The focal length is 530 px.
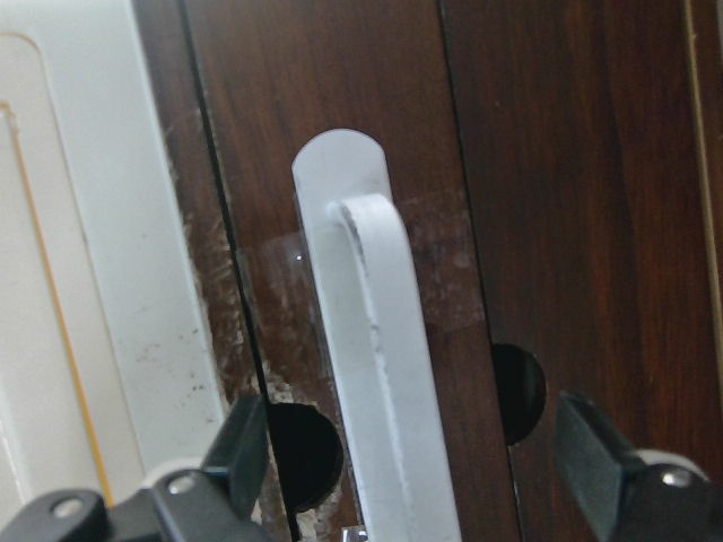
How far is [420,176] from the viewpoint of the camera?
0.581ft

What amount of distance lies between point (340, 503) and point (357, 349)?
54 mm

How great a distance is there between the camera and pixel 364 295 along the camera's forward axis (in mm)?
141

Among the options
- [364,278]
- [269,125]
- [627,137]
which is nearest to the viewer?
[364,278]

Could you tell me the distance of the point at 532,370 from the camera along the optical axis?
0.19m

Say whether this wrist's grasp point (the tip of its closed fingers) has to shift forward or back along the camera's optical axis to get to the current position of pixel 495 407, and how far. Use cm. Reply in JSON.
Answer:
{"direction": "forward", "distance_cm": 3.1}

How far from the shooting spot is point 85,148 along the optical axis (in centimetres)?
15.6

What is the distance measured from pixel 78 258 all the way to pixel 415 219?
0.344 feet

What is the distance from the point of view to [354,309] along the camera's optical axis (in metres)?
0.17

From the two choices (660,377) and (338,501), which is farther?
(660,377)

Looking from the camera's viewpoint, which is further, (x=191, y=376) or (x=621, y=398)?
(x=621, y=398)

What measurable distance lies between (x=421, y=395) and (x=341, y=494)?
58 mm

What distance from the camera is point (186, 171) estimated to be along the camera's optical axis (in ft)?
0.52

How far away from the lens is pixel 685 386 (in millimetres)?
210

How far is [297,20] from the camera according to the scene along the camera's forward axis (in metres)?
0.16

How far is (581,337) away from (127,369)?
0.16 metres

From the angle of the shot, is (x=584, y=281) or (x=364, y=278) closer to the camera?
(x=364, y=278)

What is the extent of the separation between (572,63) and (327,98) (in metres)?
0.09

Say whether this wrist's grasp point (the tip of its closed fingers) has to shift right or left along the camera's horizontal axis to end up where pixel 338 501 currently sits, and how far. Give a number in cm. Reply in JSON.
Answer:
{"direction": "left", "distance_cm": 2.2}

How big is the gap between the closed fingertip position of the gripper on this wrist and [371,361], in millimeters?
16

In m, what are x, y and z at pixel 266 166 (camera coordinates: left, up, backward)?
(0.032, 0.032, -0.164)

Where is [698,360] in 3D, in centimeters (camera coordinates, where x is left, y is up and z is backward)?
(-13.1, -3.7, -21.0)

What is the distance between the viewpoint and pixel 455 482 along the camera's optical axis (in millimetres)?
189

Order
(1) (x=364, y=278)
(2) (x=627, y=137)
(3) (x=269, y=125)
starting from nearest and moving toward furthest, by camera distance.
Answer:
(1) (x=364, y=278) → (3) (x=269, y=125) → (2) (x=627, y=137)

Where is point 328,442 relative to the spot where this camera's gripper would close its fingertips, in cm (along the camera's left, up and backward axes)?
(2.6, -1.9, -1.7)

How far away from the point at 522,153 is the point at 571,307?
60mm

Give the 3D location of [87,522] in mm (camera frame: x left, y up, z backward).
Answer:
(48, -43, -90)
